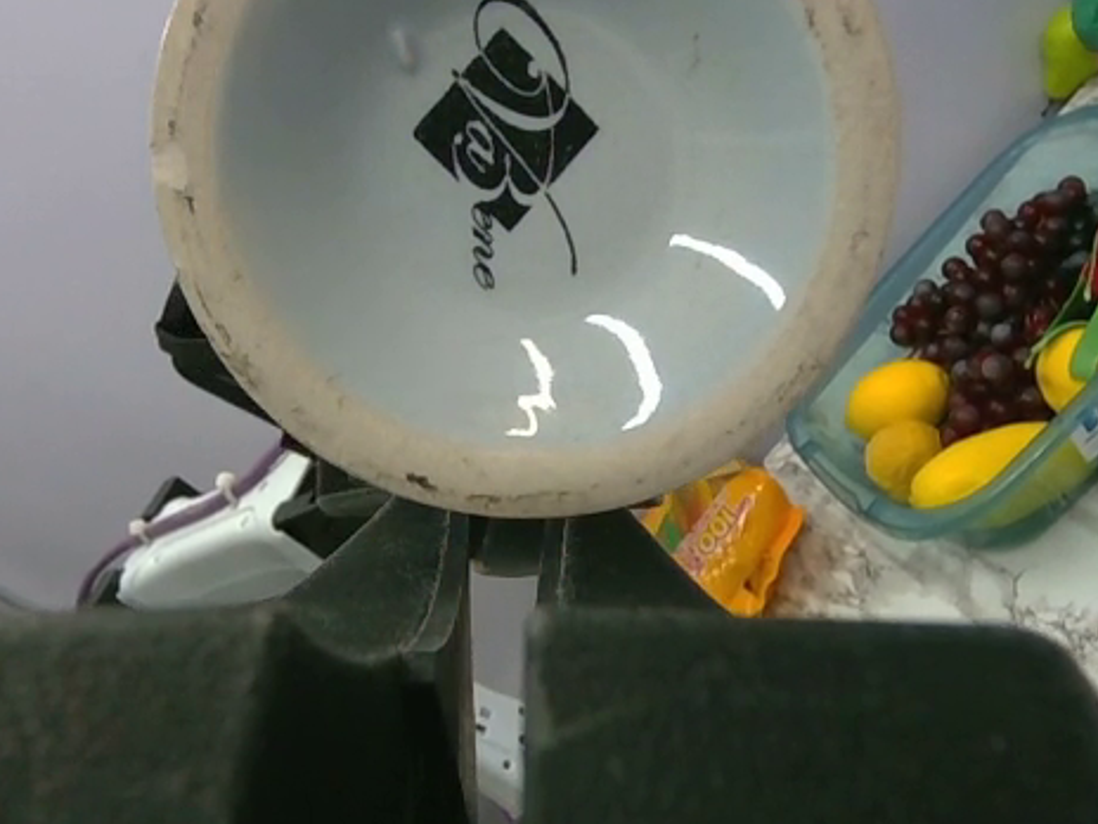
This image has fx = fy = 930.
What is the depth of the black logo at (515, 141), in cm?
9.5
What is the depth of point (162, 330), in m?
0.319
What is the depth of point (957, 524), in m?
0.581
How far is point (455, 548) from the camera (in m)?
0.092
